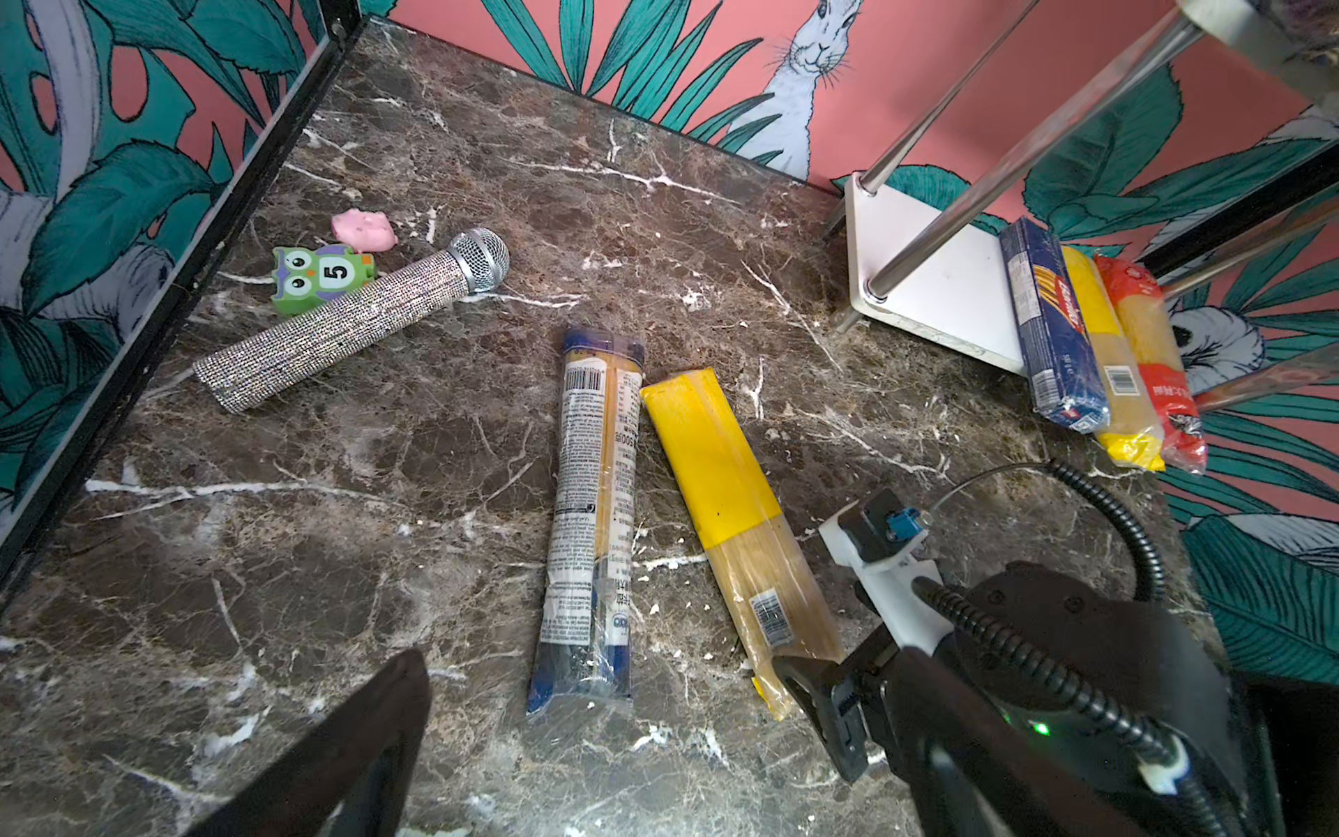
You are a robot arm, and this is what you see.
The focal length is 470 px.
Q: Would the glittery microphone have to move leftward in the picture to reach its centre?
A: no
Q: From the viewpoint of someone looking out from the camera, is the owl toy on their left or right?
A: left
